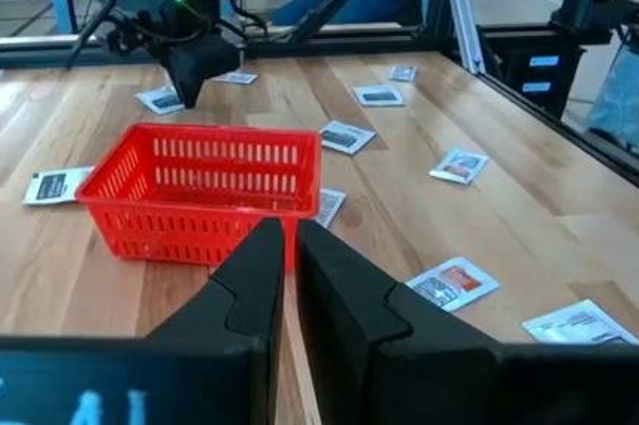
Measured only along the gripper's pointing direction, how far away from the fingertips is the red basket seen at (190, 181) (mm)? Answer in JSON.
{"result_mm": 287}

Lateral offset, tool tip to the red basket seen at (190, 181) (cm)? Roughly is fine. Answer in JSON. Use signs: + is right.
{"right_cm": -6}

